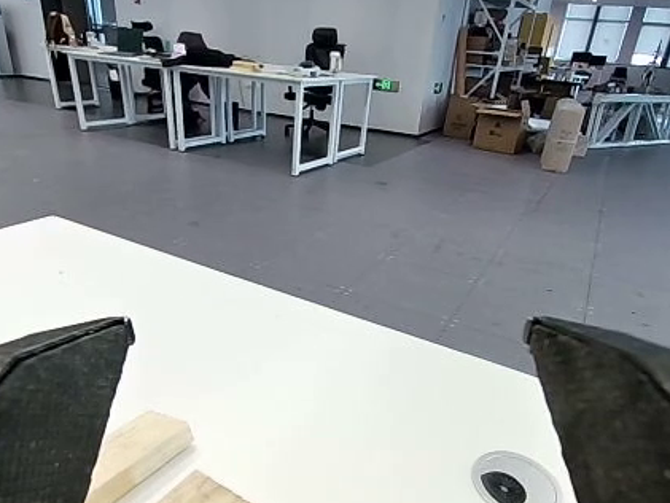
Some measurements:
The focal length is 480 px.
Checking the spot at pixel (279, 304) against the spot at pixel (588, 441), the one with less depth is the spot at pixel (588, 441).
Looking at the spot at pixel (121, 300) and the spot at pixel (229, 443), the camera sits closer to the spot at pixel (229, 443).
In this image, the depth of the spot at pixel (349, 335) is roughly 46.6 cm.
Depth comparison of the spot at pixel (424, 403) and the spot at pixel (19, 253): the farther is the spot at pixel (19, 253).
